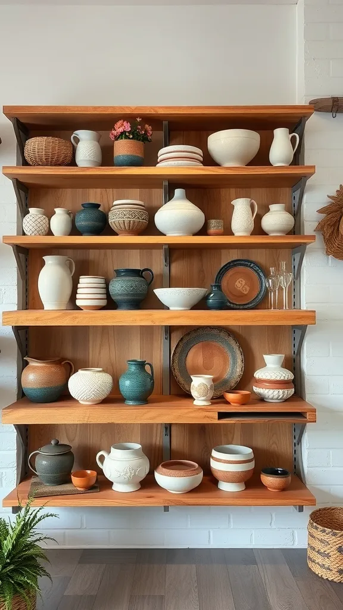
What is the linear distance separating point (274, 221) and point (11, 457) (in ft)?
5.19

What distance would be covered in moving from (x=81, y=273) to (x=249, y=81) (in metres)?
1.19

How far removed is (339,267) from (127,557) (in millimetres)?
1610

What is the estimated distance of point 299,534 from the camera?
2.44 meters

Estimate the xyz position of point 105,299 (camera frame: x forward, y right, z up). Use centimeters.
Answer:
(233, -29, 2)

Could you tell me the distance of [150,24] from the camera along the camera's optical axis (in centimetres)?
246

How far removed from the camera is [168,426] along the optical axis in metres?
2.43

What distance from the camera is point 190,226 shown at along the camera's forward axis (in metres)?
2.23

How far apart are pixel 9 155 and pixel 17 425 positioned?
123 cm

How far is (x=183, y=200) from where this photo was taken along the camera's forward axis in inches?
89.3

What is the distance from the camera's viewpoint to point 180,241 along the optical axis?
220cm

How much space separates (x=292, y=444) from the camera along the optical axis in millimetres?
2467

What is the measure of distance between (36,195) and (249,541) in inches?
74.7

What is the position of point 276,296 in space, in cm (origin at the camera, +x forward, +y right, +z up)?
(243, 48, 4)

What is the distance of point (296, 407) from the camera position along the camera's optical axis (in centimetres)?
218

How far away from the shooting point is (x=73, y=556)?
2383mm

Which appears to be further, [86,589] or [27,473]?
[27,473]

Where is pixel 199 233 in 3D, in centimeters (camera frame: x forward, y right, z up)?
(247, 13, 33)

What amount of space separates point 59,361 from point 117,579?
3.07 ft
